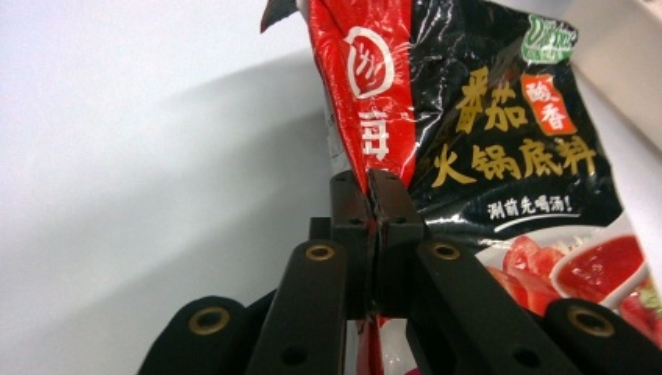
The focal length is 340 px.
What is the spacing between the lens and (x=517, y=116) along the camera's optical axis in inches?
5.27

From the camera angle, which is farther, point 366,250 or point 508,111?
point 508,111

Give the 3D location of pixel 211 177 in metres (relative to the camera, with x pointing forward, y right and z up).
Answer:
(0.155, -0.055, 0.005)

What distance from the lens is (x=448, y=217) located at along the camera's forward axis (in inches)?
4.08

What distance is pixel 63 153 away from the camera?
0.489 feet

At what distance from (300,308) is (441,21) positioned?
4.07 inches

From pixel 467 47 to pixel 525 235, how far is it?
66 millimetres

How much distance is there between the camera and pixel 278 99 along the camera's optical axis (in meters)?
0.18

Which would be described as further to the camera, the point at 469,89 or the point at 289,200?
the point at 289,200

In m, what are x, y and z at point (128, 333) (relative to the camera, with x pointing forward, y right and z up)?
(0.126, -0.076, -0.055)

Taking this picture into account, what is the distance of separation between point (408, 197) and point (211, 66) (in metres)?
0.14

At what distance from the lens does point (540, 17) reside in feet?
0.44

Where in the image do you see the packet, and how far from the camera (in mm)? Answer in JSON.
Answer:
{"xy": [500, 147], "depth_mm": 122}

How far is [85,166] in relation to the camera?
0.15m

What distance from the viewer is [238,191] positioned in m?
0.15

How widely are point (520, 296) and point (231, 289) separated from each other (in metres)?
0.10

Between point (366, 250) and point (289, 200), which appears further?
point (289, 200)

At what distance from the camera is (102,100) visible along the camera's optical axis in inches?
6.37
